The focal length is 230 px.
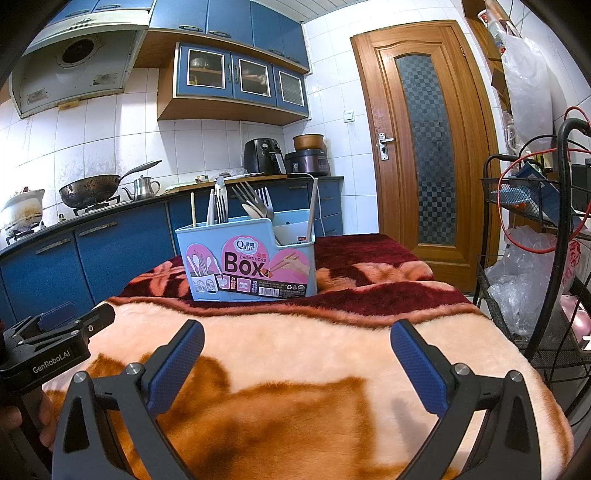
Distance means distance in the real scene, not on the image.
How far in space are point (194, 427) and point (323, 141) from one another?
169.1 centimetres

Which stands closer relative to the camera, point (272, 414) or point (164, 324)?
point (272, 414)

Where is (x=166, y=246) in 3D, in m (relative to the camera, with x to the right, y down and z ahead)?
(-0.487, -0.039, 0.751)

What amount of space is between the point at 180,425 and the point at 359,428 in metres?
0.119

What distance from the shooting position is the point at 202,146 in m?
1.270

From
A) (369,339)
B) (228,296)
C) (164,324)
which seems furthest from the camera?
(228,296)

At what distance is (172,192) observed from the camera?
719 mm

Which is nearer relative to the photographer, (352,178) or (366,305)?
(366,305)

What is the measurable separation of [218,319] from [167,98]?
4.098 ft

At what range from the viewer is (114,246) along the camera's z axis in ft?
1.948

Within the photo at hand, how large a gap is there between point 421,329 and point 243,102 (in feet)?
4.713

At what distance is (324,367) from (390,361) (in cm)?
5.3

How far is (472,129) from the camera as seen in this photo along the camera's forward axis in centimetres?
87.3

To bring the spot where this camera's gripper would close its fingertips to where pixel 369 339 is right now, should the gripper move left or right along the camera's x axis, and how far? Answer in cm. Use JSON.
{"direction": "right", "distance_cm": 6.6}

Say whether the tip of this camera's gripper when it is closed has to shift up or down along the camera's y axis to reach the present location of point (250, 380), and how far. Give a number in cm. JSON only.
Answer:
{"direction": "down", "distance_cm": 6.1}

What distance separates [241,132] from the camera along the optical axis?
1.467 m

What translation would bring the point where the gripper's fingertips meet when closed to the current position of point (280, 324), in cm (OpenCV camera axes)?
(-1.8, 3.5, 10.0)

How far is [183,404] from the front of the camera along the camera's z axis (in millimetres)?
129

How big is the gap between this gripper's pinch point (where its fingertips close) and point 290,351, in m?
0.076

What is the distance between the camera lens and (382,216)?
1395 millimetres

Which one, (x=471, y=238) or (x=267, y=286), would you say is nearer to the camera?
(x=267, y=286)

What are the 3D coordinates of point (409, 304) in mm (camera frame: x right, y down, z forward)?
(129, 55, 231)

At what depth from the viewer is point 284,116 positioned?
1488 mm

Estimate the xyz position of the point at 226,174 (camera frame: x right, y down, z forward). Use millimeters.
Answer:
(-386, -455, 1166)

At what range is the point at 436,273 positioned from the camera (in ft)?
4.181

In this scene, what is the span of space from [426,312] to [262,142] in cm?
134.5

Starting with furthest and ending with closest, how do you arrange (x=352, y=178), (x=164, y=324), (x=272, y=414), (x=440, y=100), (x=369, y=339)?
(x=352, y=178), (x=440, y=100), (x=164, y=324), (x=369, y=339), (x=272, y=414)
